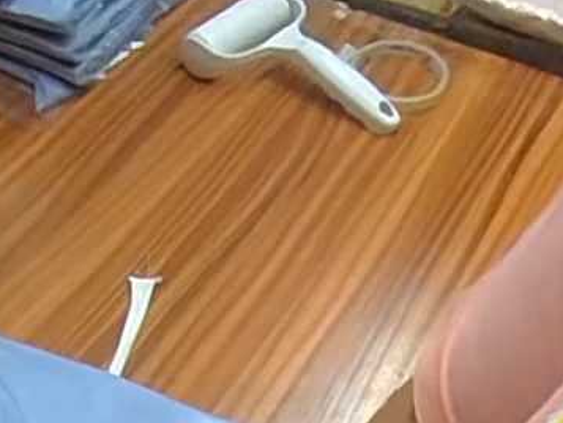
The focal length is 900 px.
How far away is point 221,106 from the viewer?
78.0cm

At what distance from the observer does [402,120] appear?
768 millimetres

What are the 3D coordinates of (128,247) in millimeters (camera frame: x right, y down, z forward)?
(-112, 26, 649)

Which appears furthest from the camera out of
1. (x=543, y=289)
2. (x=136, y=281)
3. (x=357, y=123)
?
(x=357, y=123)

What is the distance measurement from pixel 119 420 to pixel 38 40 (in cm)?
35.8

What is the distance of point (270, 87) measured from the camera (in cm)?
79.4

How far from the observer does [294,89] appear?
785 millimetres

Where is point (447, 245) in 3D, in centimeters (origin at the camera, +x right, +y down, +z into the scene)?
(12.2, 2.5, 68.5)

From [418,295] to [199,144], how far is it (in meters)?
0.225

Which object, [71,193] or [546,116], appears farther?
[546,116]

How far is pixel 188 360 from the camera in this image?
1.907 feet

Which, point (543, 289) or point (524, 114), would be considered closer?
point (543, 289)

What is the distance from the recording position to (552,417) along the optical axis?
20.9 centimetres

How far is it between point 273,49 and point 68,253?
0.269 m

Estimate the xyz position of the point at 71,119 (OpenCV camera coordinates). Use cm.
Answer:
(-17.6, -7.8, 74.2)

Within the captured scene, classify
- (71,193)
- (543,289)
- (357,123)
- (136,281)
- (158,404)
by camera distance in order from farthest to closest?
(357,123) > (71,193) > (136,281) > (158,404) > (543,289)

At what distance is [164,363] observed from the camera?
1.892ft

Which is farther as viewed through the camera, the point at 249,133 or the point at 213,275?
the point at 249,133

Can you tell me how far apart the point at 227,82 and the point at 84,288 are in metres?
0.253

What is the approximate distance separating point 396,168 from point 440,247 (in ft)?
0.277

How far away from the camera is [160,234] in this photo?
2.178ft

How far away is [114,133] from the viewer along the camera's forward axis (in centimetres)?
74.0

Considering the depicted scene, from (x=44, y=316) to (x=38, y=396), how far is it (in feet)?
0.310
